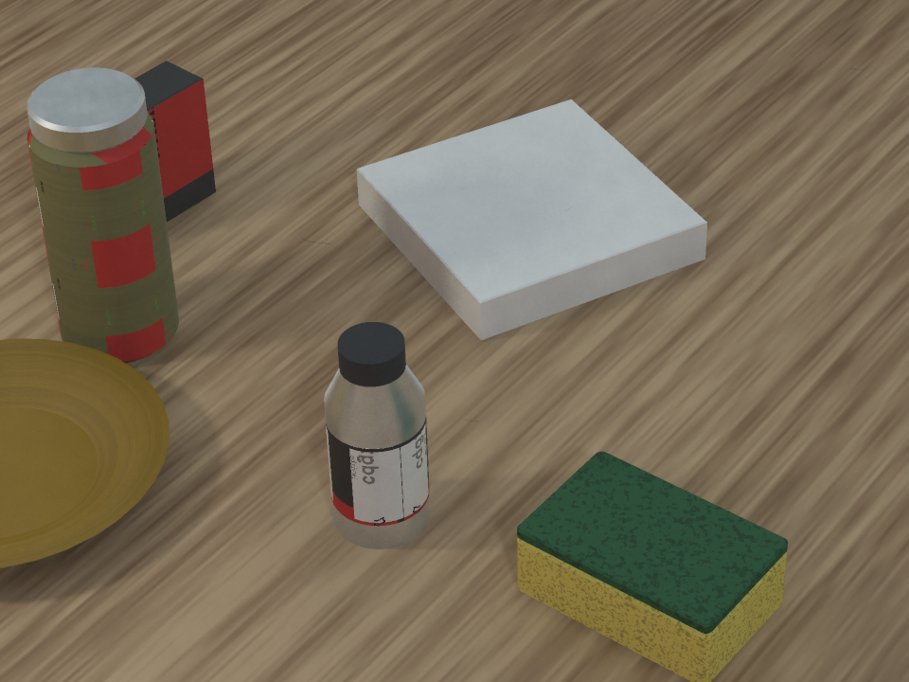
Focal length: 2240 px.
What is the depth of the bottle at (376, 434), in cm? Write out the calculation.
Real size ≈ 4.5 cm
Opposite edges: (327, 438), (426, 432)
Size in the image = √((426 − 327)² + (438 − 432)²) = 99 px
Depth = focal length × real size ÷ size in the image = 2240 × 4.5 ÷ 99 = 101.8 cm
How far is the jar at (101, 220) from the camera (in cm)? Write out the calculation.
Real size ≈ 15.0 cm
Opposite edges: (82, 68), (120, 359)
Size in the image = √((120 − 82)² + (359 − 68)²) = 293 px
Depth = focal length × real size ÷ size in the image = 2240 × 15.0 ÷ 293 = 114.7 cm
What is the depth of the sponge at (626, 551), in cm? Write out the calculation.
Real size ≈ 11.1 cm
Opposite edges: (539, 505), (763, 623)
Size in the image = √((763 − 539)² + (623 − 505)²) = 253 px
Depth = focal length × real size ÷ size in the image = 2240 × 11.1 ÷ 253 = 98.3 cm
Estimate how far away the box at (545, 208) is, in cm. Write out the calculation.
Real size ≈ 14.3 cm
Opposite edges: (408, 258), (650, 171)
Size in the image = √((650 − 408)² + (258 − 171)²) = 257 px
Depth = focal length × real size ÷ size in the image = 2240 × 14.3 ÷ 257 = 124.6 cm
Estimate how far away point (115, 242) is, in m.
1.098
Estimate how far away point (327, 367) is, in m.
1.144
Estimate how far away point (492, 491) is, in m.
1.069
